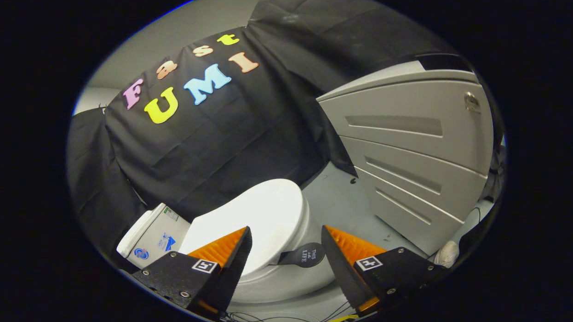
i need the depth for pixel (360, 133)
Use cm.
27.4cm
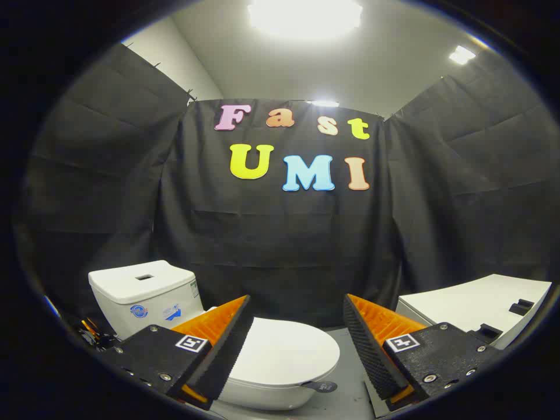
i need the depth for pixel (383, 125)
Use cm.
142.3cm
